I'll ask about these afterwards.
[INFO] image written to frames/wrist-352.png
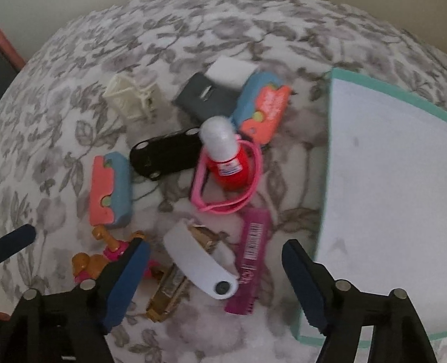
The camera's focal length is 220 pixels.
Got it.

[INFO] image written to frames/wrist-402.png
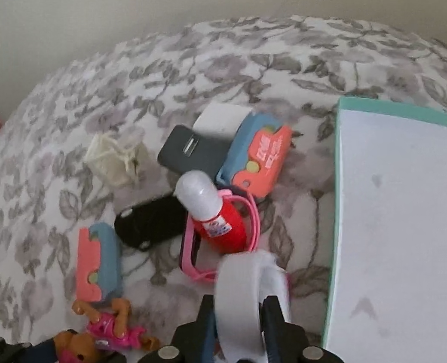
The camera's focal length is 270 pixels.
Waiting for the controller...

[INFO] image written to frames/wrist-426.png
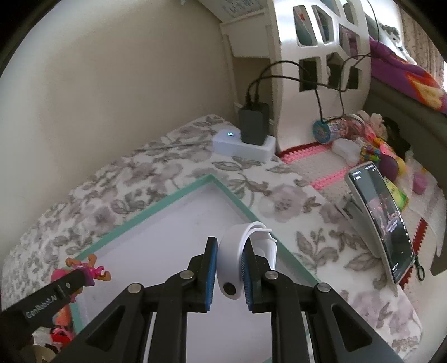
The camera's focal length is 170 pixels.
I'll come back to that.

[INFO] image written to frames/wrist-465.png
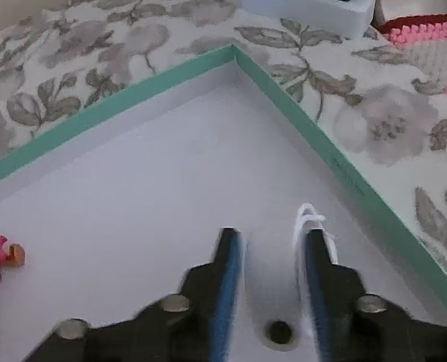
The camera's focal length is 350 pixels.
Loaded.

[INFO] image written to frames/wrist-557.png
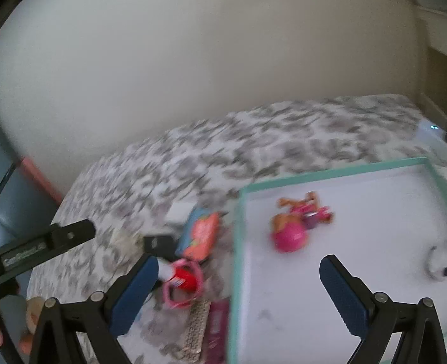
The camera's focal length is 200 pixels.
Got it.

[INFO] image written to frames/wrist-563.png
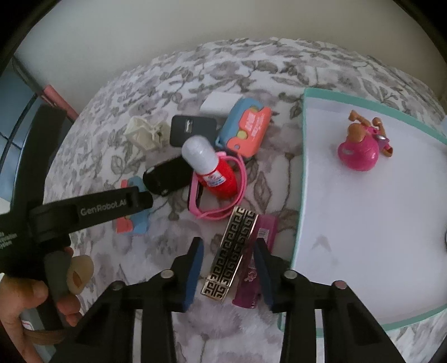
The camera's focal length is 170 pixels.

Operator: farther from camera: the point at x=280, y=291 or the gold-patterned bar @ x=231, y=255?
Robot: the gold-patterned bar @ x=231, y=255
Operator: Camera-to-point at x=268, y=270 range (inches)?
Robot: approx. 3.2 inches
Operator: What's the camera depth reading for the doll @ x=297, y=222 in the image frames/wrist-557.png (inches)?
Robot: approx. 7.5 inches
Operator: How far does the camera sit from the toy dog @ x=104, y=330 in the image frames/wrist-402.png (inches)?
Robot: approx. 5.8 inches
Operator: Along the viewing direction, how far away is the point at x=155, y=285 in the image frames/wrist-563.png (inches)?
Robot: approx. 2.7 inches
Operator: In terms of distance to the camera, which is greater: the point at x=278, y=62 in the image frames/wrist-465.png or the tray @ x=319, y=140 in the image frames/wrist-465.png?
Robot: the point at x=278, y=62 in the image frames/wrist-465.png
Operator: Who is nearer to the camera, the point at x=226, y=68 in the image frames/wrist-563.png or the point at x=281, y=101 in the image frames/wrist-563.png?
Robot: the point at x=281, y=101 in the image frames/wrist-563.png
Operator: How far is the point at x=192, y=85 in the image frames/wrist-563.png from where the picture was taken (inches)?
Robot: approx. 10.2 inches
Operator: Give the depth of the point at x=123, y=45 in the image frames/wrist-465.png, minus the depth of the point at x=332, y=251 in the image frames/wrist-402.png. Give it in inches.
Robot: 4.6 inches
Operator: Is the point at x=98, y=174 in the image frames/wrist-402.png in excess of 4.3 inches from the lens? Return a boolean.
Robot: true
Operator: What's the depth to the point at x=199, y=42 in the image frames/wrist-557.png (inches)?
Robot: approx. 16.2 inches
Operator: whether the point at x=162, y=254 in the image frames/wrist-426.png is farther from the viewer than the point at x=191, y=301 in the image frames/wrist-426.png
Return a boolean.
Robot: true
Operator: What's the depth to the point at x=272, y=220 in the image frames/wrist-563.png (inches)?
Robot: approx. 5.5 inches
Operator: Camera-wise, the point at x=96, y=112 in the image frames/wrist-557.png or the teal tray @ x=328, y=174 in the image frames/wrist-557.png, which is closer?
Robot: the teal tray @ x=328, y=174 in the image frames/wrist-557.png
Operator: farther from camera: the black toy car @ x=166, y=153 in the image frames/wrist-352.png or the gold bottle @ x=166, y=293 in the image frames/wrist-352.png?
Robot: the black toy car
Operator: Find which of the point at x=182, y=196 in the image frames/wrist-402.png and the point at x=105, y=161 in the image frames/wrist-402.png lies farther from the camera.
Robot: the point at x=105, y=161 in the image frames/wrist-402.png
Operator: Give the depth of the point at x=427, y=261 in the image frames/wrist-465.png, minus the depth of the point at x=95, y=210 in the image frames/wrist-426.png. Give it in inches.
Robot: -5.8 inches
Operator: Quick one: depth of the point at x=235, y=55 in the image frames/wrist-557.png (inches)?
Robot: approx. 16.6 inches
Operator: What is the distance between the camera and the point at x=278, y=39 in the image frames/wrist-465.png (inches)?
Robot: approx. 10.2 inches
